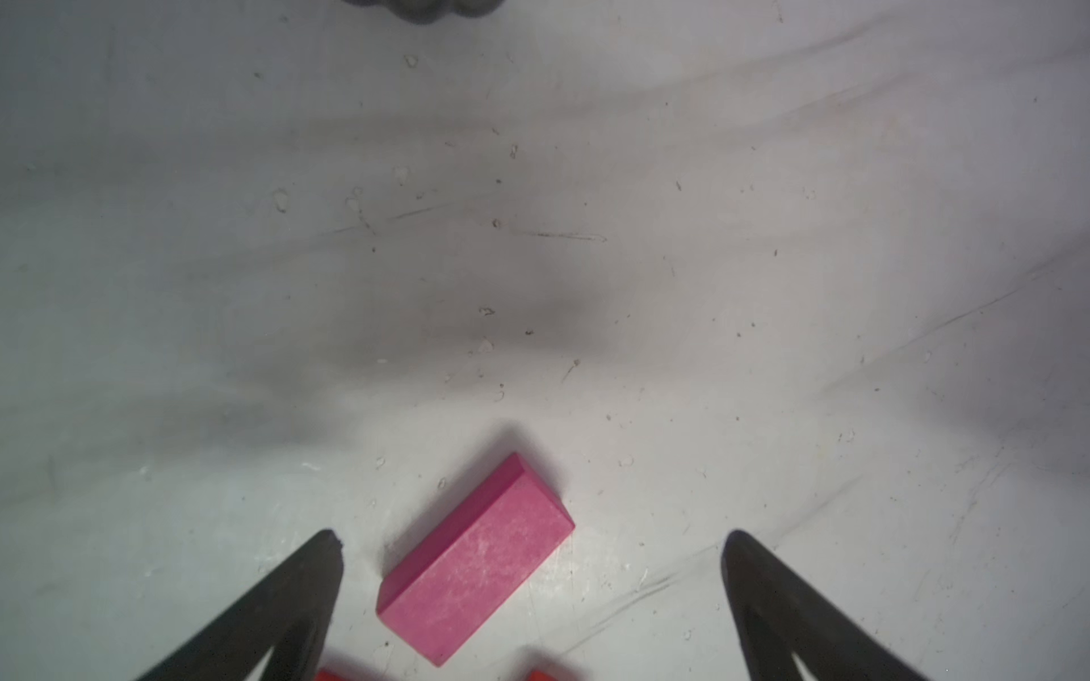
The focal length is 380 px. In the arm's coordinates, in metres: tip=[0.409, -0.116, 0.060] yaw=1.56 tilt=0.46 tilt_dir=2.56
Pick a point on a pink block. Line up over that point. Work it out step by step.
Pink block: at (444, 589)
Going straight down, the gripper lands at: (514, 497)
Error right in the picture ~ -0.022 m
Error up in the picture ~ -0.027 m
Picture right, in the arm's axes = (cos(yaw), sin(yaw)) = (cos(1.56), sin(1.56)) = (0.011, 1.000)
Picture up, in the arm's axes = (-sin(yaw), cos(yaw)) = (-1.000, 0.011)
Move = error right * picture right + error up * picture up = -0.022 * (0.011, 1.000) + (-0.027) * (-1.000, 0.011) = (0.027, -0.022) m
Goal = tip + move = (0.409, -0.116) + (0.027, -0.022) = (0.436, -0.138) m
Distance to move = sqrt(0.027**2 + (-0.022)**2) = 0.035 m
Lined up to begin with (within 0.02 m)? 0.035 >= 0.02, so no
